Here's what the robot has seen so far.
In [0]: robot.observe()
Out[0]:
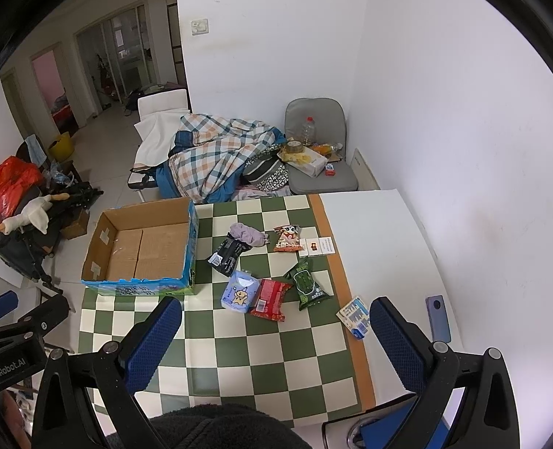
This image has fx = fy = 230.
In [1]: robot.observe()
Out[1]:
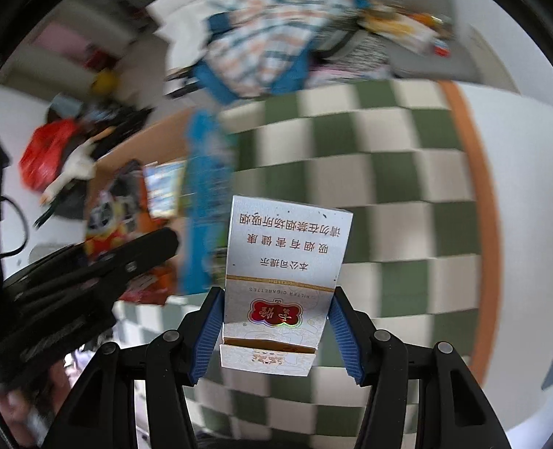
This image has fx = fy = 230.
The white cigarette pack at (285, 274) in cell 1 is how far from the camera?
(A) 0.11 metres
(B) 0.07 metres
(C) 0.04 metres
A
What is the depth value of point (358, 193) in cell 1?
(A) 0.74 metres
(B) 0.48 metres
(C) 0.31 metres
C
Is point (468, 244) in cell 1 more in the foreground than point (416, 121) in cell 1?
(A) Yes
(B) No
A
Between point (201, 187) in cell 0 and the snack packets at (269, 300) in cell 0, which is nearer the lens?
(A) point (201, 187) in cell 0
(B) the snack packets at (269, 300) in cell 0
B
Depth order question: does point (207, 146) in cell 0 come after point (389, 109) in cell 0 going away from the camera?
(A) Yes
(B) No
A
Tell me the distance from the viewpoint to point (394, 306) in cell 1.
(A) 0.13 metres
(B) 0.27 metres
B
